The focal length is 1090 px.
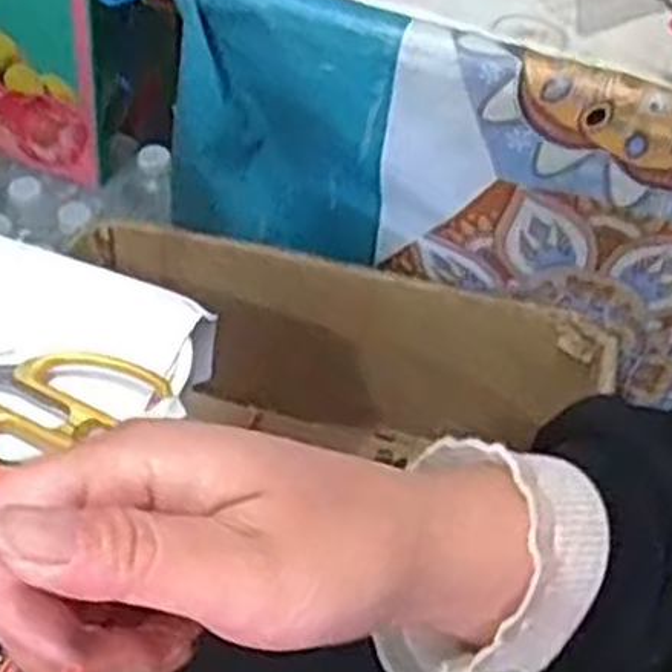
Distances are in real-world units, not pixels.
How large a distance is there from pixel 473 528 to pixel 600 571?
4.8 centimetres

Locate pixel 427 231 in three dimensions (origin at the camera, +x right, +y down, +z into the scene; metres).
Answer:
(0.064, -0.073, 0.791)

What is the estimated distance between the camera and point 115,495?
249mm

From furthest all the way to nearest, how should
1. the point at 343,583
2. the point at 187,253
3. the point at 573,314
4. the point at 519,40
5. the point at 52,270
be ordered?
the point at 187,253 > the point at 573,314 > the point at 519,40 > the point at 52,270 > the point at 343,583

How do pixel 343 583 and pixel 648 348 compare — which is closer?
pixel 343 583

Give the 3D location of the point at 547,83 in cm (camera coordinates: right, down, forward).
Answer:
(12.6, -15.2, 69.0)

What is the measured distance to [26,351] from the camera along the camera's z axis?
53.0cm

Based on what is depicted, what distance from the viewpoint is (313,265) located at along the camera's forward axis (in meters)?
0.84

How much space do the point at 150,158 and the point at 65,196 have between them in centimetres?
9.2

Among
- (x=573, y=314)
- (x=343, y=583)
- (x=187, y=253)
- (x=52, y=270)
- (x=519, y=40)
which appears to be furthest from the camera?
(x=187, y=253)

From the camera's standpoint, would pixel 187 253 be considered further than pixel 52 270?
Yes

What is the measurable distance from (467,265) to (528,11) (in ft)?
0.59

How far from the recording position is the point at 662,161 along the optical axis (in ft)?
2.30

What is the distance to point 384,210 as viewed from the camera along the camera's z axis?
81.9cm

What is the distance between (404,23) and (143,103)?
0.41 metres

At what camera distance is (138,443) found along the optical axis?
25.7 centimetres

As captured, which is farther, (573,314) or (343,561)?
(573,314)

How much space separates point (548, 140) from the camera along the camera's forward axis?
71.4 cm

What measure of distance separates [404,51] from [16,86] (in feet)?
1.39

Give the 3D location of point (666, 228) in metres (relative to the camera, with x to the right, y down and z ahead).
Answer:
(0.212, -0.068, 0.739)

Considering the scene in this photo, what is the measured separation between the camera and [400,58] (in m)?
0.70

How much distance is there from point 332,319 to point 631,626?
563mm

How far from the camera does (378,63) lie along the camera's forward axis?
2.340ft
